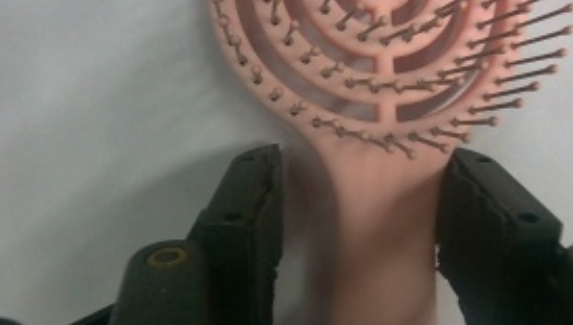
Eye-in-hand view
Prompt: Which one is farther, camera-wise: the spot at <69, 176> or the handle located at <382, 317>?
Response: Farther: the spot at <69, 176>

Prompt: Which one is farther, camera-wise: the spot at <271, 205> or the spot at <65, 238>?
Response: Farther: the spot at <65, 238>

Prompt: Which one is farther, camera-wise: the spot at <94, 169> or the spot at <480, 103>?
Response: Farther: the spot at <94, 169>

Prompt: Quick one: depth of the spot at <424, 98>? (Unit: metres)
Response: Depth: 0.086 m.

